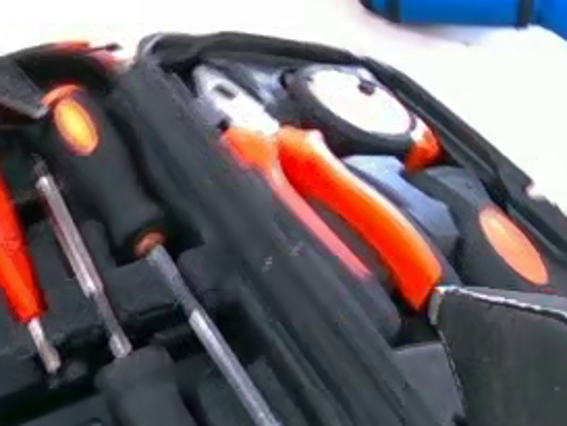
Tell me if the spot at column 424, row 391 is farther away than the spot at column 152, row 3.
Answer:
no
Between the spot at column 545, row 343 and the spot at column 331, row 348, which is further from where the shot was taken?
Answer:
the spot at column 331, row 348
I'm trying to figure out if the spot at column 349, row 179 or the spot at column 264, row 217 is closer to the camera. Which?
Answer:
the spot at column 264, row 217
What is the distance between the camera and the spot at column 11, row 267? Roughly is fine.
Answer:
about 200 mm
